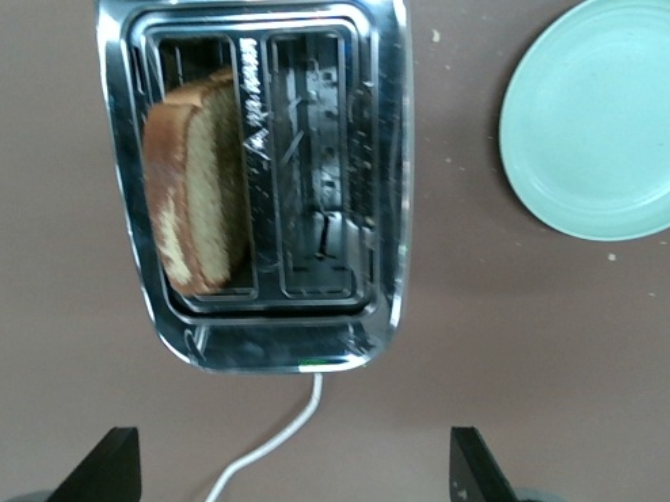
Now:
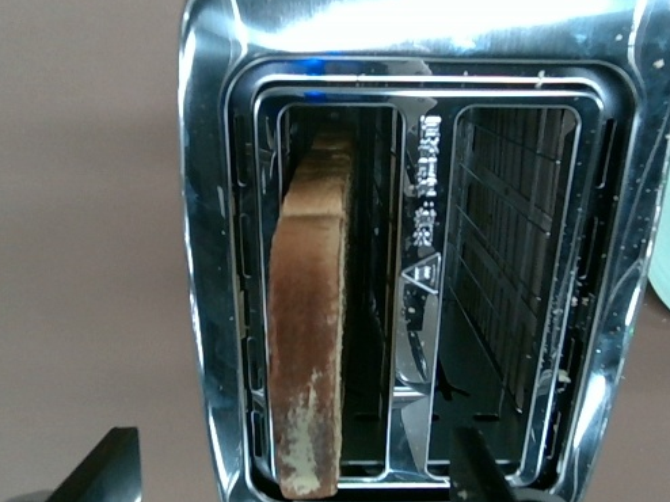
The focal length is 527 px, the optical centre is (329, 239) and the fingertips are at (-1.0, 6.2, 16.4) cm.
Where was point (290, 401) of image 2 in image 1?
[158, 207]
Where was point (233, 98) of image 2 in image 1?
[130, 35]
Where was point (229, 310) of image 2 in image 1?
[139, 173]
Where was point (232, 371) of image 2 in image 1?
[146, 217]
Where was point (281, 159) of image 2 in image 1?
[162, 74]
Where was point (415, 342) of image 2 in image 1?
[260, 194]
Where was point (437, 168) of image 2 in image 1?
[258, 74]
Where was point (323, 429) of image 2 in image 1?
[182, 228]
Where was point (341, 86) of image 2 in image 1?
[195, 25]
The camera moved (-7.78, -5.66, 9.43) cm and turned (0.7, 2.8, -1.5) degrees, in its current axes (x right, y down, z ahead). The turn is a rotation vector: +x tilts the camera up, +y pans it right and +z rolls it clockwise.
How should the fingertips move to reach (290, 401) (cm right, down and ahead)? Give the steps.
In image 1: (158, 207)
Lens distortion: small
Without the rotation = (158, 207) rotated by (-0.7, -2.8, 1.5) degrees = (130, 208)
Shift in y = 208 − 401 = -193 px
Pixels from centre = 208 − 239 = -31 px
Depth = (focal length × move down − pixels from centre × move ahead) ÷ shift = (527 × (-5.66) − (-31) × 9.43) ÷ (-193) = (-2982.82 − (-292.33)) ÷ (-193) = -2690.49 ÷ (-193) = 13.9 cm
Right of the camera = (x − centre x) × depth ÷ focal length = (290 − 329) × 13.9 ÷ 527 = -1.0 cm
Down from the camera = (y − centre y) × depth ÷ focal length = (401 − 239) × 13.9 ÷ 527 = 4.3 cm
From the fingertips = (right, down, depth) − fingertips = (-1.0, 4.3, 13.9) − (-1.0, 6.2, 16.4) = (0.0, -1.9, -2.5) cm
Between the fingers? no
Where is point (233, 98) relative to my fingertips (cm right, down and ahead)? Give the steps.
In image 1: (130, 35)
Lens distortion: small
Without the rotation = (130, 35) rotated by (-0.7, -2.8, 1.5) degrees = (106, 33)
Shift in x = 106 − 233 = -127 px
Pixels from centre = 106 − 329 = -223 px
Depth = (focal length × move right − pixels from centre × move ahead) ÷ shift = (527 × (-7.78) − (-223) × 9.43) ÷ (-127) = (-4100.06 − (-2102.89)) ÷ (-127) = -1997.17 ÷ (-127) = 15.7 cm
Right of the camera = (x − centre x) × depth ÷ focal length = (233 − 329) × 15.7 ÷ 527 = -2.9 cm
Down from the camera = (y − centre y) × depth ÷ focal length = (98 − 239) × 15.7 ÷ 527 = -4.2 cm
From the fingertips = (right, down, depth) − fingertips = (-2.9, -4.2, 15.7) − (-1.0, 6.2, 16.4) = (-1.9, -10.4, -0.7) cm
Between the fingers? no
